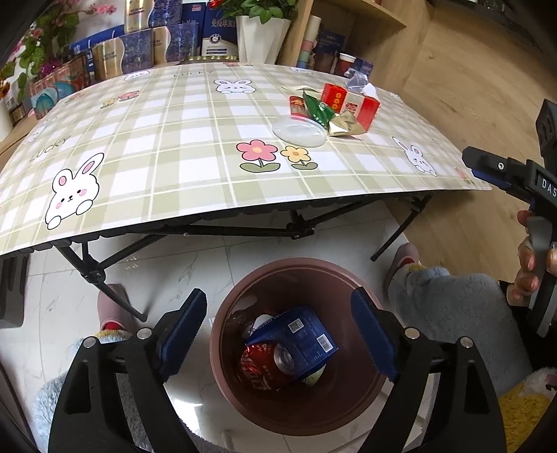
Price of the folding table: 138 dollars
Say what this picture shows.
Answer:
A gripper's black jaws point toward a round brown bin holding discarded packaging, under a table with a checked cover, while a hand at the right holds another black tool.
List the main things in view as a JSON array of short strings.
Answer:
["table with checked cover", "brown bin", "blue package", "red and white box", "potted plant", "black gripper jaws", "tiled floor"]
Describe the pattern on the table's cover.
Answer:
Pale checks with cartoon bunnies and flowers
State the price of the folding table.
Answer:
The folding table costs 138 dollars.
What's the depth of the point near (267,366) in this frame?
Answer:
The camera is 12.8 inches from the point near (267,366).
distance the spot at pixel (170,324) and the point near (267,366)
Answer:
It comes to 12.6 inches.
